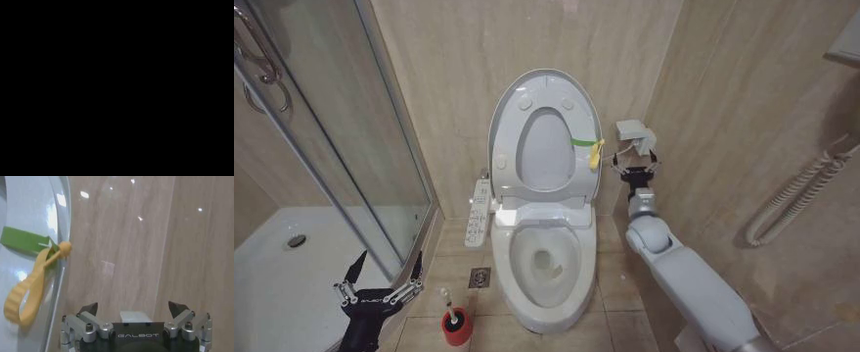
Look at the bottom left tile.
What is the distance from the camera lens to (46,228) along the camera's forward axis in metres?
0.232

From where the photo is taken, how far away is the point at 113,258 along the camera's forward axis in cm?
57.9

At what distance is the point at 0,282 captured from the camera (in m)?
0.202

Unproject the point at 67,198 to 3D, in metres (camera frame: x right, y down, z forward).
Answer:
(-0.088, -0.089, 0.274)

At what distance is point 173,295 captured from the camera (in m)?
0.453

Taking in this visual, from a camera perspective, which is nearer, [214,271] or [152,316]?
[214,271]

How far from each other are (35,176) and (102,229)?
32.2cm

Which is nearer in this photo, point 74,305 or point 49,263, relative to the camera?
point 49,263

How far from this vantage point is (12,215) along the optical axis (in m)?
0.233

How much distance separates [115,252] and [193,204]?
0.300m

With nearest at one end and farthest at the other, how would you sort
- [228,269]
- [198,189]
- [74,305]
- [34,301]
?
1. [34,301]
2. [228,269]
3. [198,189]
4. [74,305]

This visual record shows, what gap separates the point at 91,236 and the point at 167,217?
0.323m

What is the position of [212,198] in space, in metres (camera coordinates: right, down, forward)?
(0.235, -0.120, 0.343)

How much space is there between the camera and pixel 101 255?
571 mm

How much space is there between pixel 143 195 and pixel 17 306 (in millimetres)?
558

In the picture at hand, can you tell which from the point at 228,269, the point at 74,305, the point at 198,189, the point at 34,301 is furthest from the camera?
the point at 74,305

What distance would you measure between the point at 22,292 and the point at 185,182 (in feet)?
1.826

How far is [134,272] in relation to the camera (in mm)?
587

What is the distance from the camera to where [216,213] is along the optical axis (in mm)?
321

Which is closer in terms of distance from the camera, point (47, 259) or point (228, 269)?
point (47, 259)

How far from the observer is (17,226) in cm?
22.7

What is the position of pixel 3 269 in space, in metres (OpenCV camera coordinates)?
(-0.151, 0.005, 0.208)

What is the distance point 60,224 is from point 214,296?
11.92 inches
